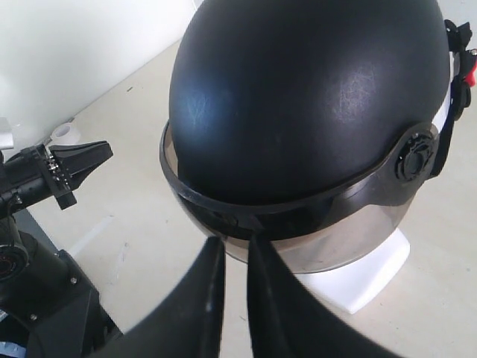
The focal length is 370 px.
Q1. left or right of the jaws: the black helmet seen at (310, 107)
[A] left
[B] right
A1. [B]

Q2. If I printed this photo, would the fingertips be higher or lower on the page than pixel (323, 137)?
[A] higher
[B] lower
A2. [B]

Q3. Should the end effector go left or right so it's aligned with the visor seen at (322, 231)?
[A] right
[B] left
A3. [A]

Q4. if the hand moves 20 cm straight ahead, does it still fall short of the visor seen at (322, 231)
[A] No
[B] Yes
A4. [A]

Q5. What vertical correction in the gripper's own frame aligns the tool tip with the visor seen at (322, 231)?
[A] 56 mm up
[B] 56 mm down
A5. [B]

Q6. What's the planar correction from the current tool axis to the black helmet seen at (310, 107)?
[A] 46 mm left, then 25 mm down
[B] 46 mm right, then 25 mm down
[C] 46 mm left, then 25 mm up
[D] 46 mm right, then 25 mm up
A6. [D]

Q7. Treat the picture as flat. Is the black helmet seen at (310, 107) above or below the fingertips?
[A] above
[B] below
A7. [A]

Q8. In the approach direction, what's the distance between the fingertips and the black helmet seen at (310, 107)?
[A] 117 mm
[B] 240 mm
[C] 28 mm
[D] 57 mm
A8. [A]

